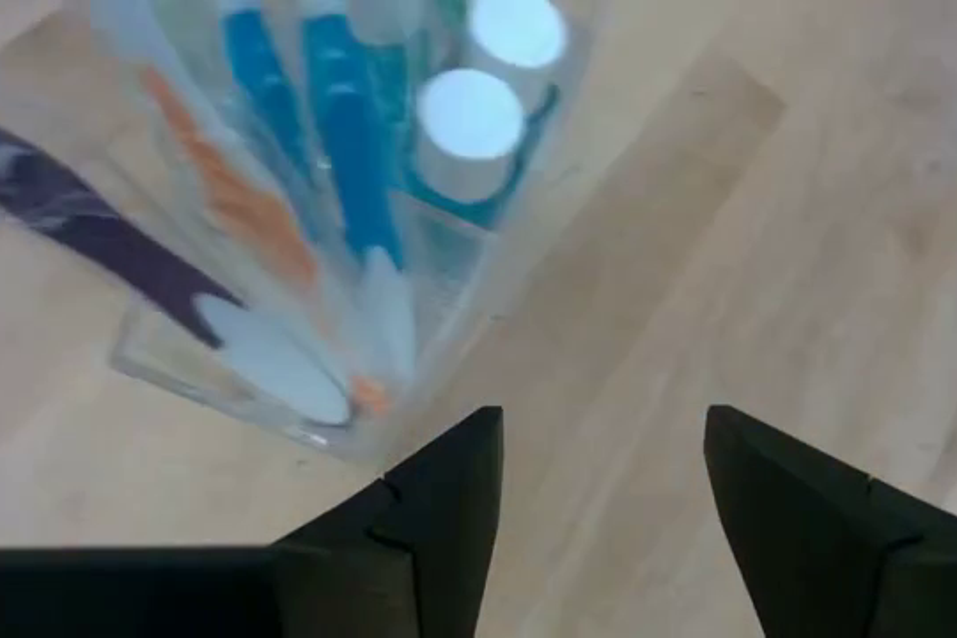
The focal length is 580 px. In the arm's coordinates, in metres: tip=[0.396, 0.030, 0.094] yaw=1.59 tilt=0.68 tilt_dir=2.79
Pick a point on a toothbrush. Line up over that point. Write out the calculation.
Toothbrush: pixel (34, 186)
Going straight down, the gripper lands at: (500, 453)
Error right in the image ≈ -0.154 m
Error up in the image ≈ 0.082 m
Image right, in the arm's axes = (cos(yaw), sin(yaw)) = (cos(1.59), sin(1.59)) = (-0.019, 1.000)
Image up, in the arm's axes = (-sin(yaw), cos(yaw)) = (-1.000, -0.019)
Move = error right × image right + error up × image up = -0.154 × (-0.019, 1.000) + 0.082 × (-1.000, -0.019) = (-0.079, -0.156) m
New position = tip + move = (0.396, 0.030) + (-0.079, -0.156) = (0.317, -0.126) m
Length of the move = √((-0.079)² + (-0.156)²) = 0.175 m
Lined up before moving (within 0.02 m)? 0.175 ≥ 0.02, so no
